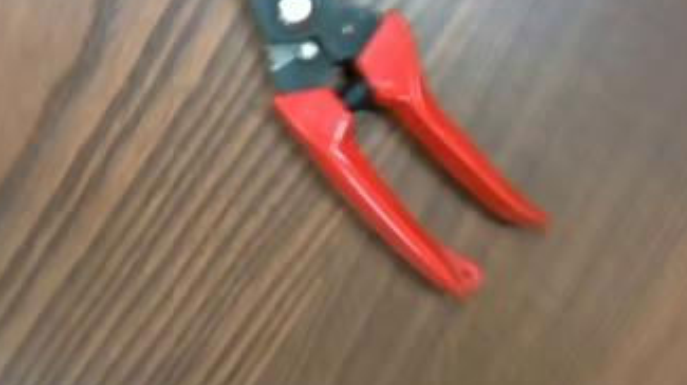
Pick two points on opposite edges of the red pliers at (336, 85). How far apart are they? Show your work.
Physical span ≈ 5.0 cm
Edges: (286, 122), (408, 32)
Span in the image = sqrt((408 - 286)^2 + (122 - 32)^2) = 152 px
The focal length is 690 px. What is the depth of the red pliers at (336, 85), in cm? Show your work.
Depth = focal length * physical span / span in the image = 690 * 5.0 / 152 = 22.7 cm
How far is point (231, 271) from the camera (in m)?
0.252
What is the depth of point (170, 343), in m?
0.255
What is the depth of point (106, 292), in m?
0.247
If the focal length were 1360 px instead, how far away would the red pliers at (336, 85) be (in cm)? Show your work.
Depth = focal length * physical span / span in the image = 1360 * 5.0 / 152 = 44.7 cm
